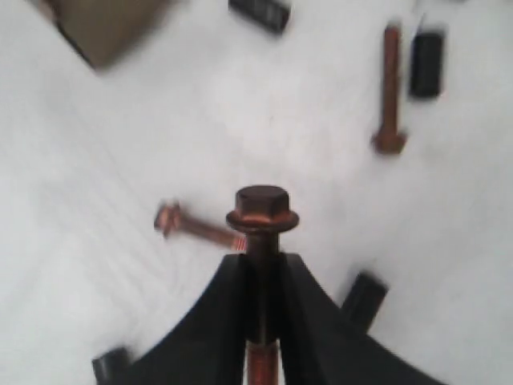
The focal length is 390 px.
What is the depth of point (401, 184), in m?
0.227
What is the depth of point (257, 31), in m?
0.227
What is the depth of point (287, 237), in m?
0.225
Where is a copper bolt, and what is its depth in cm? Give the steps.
Location: (389, 142)
Edge pixels: (387, 154), (400, 32)
Apparent size = √((400 − 387)² + (154 − 32)²) = 123 px
Physical size ≈ 6.7 cm
Distance from the camera = focal length × physical size / apparent size = 390 × 6.7 / 123 = 21.2 cm
